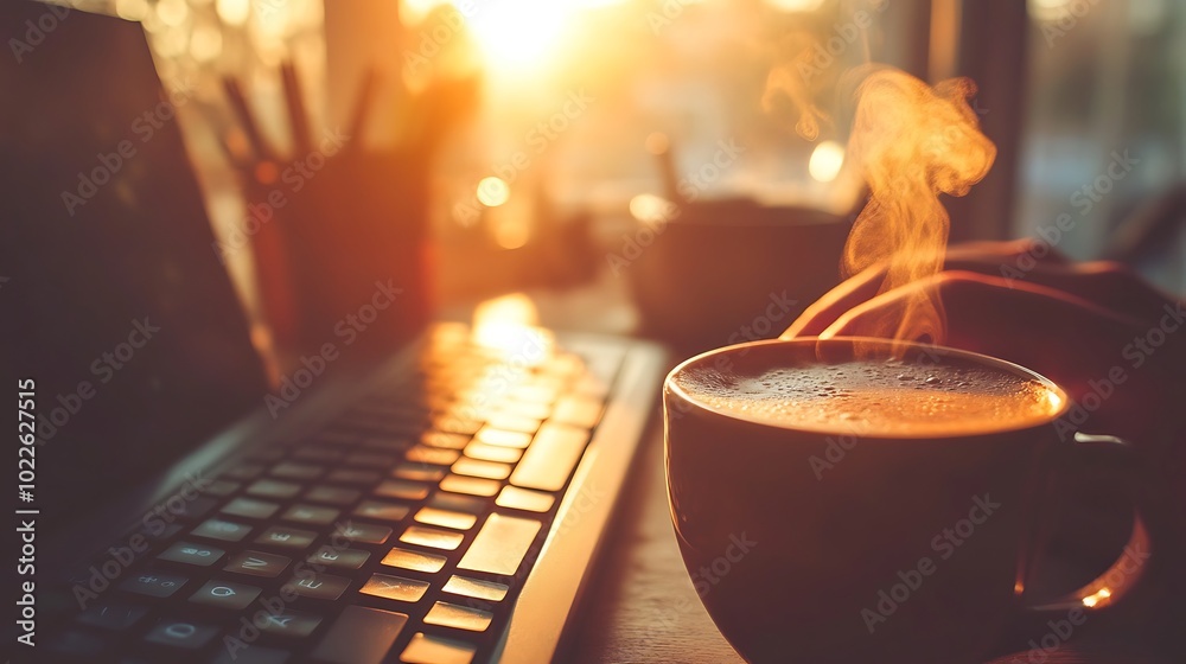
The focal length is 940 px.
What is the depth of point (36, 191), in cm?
28.0
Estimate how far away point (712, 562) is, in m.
0.21
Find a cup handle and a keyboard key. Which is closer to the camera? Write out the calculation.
Cup handle: pixel (1137, 549), depth ≈ 20.8 cm
Keyboard key: pixel (501, 544), depth ≈ 23.5 cm
Comparison: 20.8 < 23.5
Closer: cup handle
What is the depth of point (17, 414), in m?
0.26
